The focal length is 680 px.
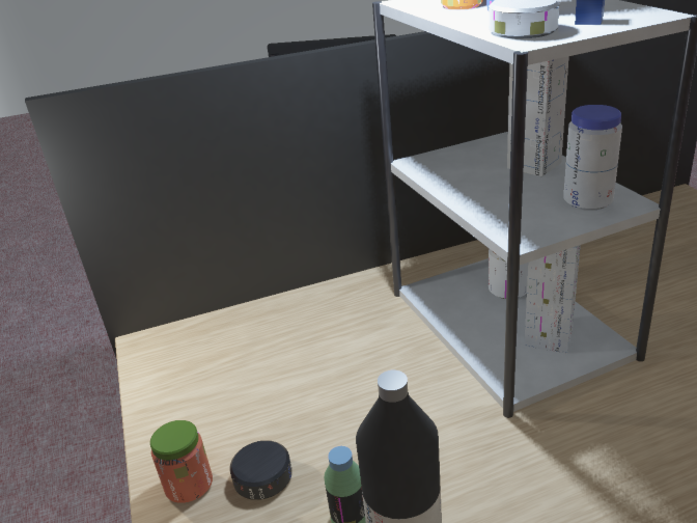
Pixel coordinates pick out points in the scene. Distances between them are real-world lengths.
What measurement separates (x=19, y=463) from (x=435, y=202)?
1.481m

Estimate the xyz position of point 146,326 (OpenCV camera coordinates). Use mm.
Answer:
(-389, 125, 1335)

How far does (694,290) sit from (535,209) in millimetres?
484

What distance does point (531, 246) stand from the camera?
91.3 centimetres

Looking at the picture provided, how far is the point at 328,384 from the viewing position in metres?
1.146

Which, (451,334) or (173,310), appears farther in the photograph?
(173,310)

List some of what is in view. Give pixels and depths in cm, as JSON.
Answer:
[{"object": "box", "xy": [542, 115], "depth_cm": 104.3}, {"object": "can", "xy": [523, 18], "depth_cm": 78.9}, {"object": "bottle", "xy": [343, 487], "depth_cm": 84.9}]

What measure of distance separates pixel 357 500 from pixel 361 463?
0.185 meters

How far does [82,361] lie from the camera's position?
7.461ft

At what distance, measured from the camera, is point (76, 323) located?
8.107 feet

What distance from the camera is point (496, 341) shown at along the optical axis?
1170 mm

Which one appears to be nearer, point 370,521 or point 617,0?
point 370,521

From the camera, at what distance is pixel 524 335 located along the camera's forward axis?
1.176 m

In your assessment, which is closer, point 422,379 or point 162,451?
point 162,451

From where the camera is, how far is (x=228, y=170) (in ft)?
4.070

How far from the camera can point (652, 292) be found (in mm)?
1038

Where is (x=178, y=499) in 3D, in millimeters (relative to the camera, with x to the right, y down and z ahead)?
(-235, 331, 956)

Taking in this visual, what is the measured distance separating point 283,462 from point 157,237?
0.509 m
